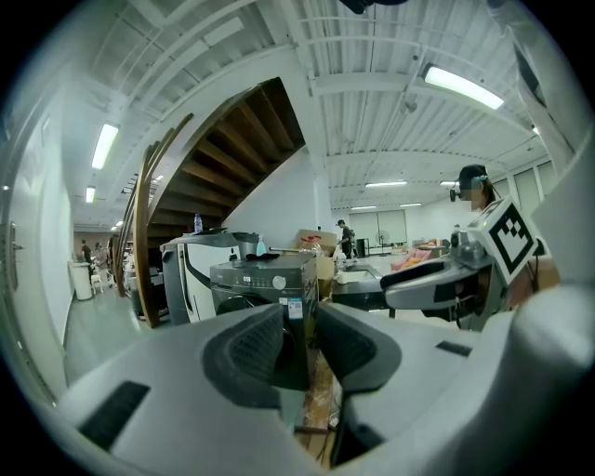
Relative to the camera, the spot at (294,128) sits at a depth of 173.7 centimetres.
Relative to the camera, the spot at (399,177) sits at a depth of 349.1 centimetres.
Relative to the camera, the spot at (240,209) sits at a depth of 229.2 centimetres.
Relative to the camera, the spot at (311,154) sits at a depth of 212.0 centimetres.
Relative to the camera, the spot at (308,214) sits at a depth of 212.8 centimetres.
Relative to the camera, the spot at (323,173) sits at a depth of 271.9 centimetres.
